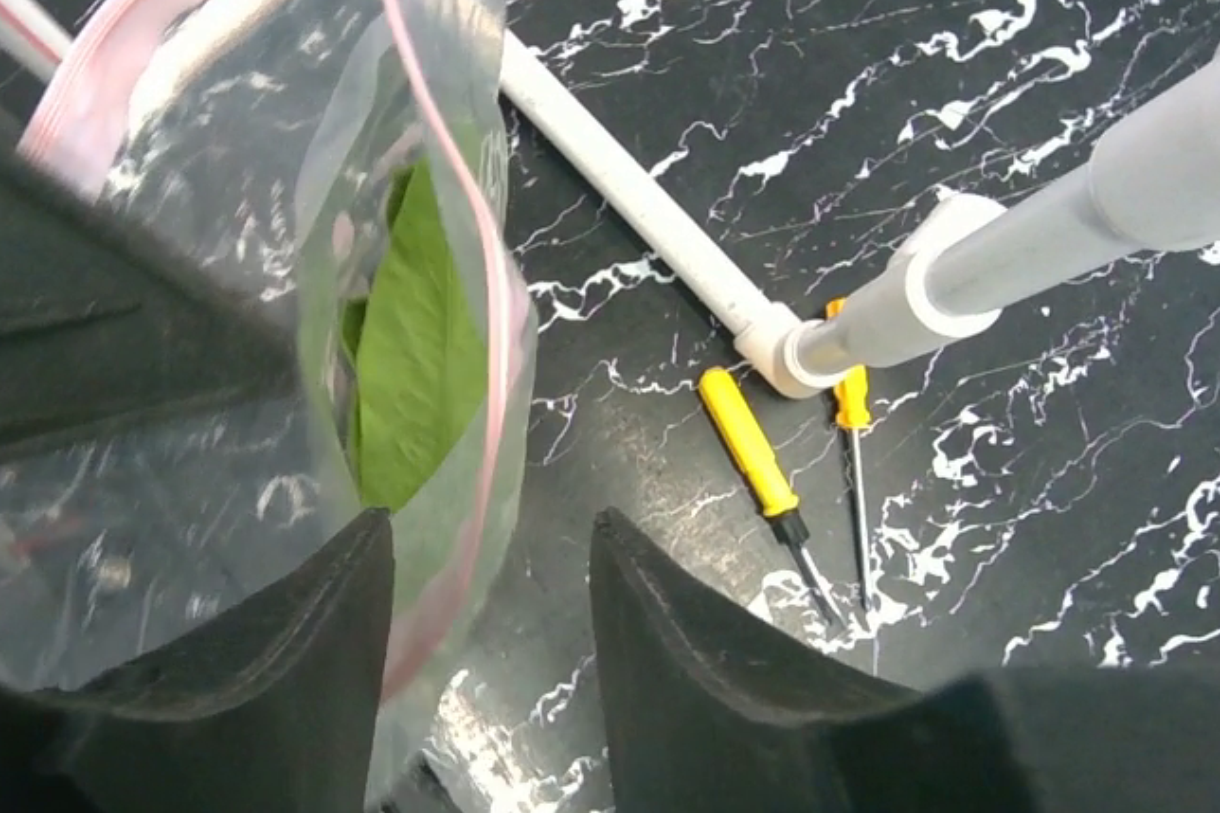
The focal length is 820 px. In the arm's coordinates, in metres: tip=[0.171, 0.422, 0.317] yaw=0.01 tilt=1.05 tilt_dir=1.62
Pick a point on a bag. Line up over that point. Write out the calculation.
Bag: pixel (271, 74)
Where the gripper would land: (526, 546)
Gap right in the picture ≈ -0.038 m
Gap up in the picture ≈ 0.081 m
Picture right, in the arm's axes = (cos(yaw), sin(yaw)) = (cos(0.01), sin(0.01)) = (1.000, 0.010)
Picture up, in the arm's axes = (-sin(yaw), cos(yaw)) = (-0.010, 1.000)
Move = gap right · picture right + gap up · picture up = -0.038 · (1.000, 0.010) + 0.081 · (-0.010, 1.000) = (-0.039, 0.081) m
Target = tip + move = (0.171, 0.422) + (-0.039, 0.081) = (0.132, 0.503) m
Length of the move = √((-0.039)² + 0.081²) = 0.090 m
Lined up before the move (within 0.02 m)? 0.090 ≥ 0.02, so no
